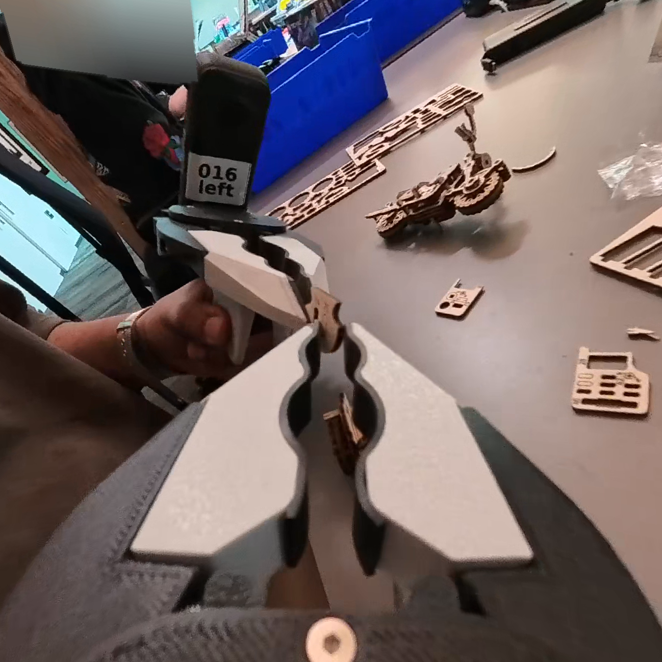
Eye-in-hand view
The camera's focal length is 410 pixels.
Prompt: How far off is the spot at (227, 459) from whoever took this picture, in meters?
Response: ~0.079 m

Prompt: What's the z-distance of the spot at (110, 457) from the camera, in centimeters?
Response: ~26.6 cm

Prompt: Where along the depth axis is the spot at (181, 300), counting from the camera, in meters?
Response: ~0.264 m

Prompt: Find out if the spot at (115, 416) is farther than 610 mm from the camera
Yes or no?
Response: No

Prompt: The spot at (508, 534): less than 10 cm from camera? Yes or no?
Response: Yes

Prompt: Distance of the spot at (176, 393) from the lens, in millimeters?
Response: ~344 mm

